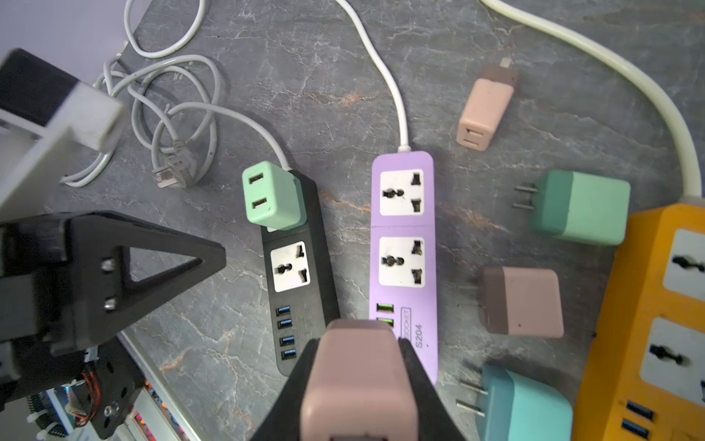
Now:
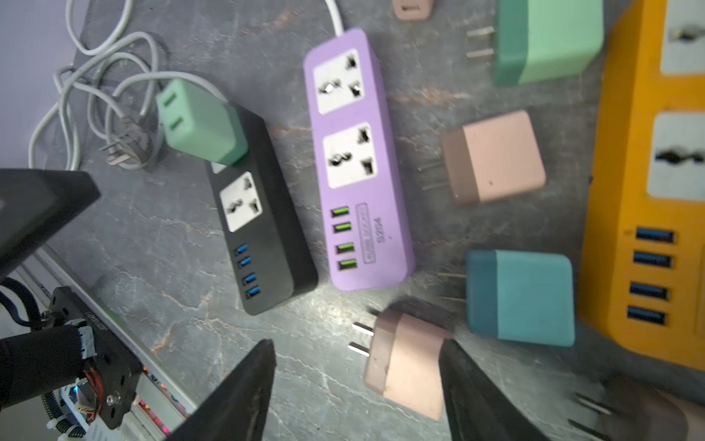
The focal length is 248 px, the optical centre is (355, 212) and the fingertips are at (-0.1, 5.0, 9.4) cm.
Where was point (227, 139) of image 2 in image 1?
[295, 216]
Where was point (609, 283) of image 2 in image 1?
[600, 437]
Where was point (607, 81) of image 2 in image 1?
[619, 260]
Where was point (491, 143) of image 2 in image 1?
[525, 291]
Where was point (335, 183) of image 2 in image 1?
[385, 281]
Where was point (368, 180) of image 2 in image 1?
[416, 289]
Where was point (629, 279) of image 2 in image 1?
[616, 440]
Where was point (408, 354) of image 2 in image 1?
out of view
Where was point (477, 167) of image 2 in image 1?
[510, 308]
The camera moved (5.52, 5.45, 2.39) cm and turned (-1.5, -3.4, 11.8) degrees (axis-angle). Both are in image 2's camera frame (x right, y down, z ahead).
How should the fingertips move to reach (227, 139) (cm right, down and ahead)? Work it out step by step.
Match in image 1: (295, 216)
Lens distortion: small
Corrected for the turn = (295, 216) rotated by (1.5, 3.4, -11.8) degrees = (312, 220)
Shift in x = 312 - 227 = 85 px
Pixels from centre = 312 - 355 = -43 px
Depth = (focal length * move right - pixels from centre * move ahead) / shift = (248 * 5.52 - (-43) * 2.39) / 85 = (1368.96 - (-102.77)) / 85 = 1471.73 / 85 = 17.3 cm
Right of the camera: about -8.9 cm
Down from the camera: about -4.8 cm
From the fingertips = (right, down, depth) - fingertips = (-8.9, -4.8, 17.3) - (-0.1, 5.0, 9.4) = (-8.8, -9.8, 7.9) cm
Between the fingers? no
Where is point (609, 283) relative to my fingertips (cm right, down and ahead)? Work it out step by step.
Match in image 1: (600, 437)
Lens distortion: small, but non-square pixels can throw off triangulation
Depth: about 10.8 cm
Right of the camera: about 11.1 cm
Down from the camera: about 2.9 cm
From the fingertips = (right, down, depth) - fingertips = (11.1, 2.9, 10.8) - (-0.1, 5.0, 9.4) = (11.2, -2.1, 1.4) cm
Between the fingers? no
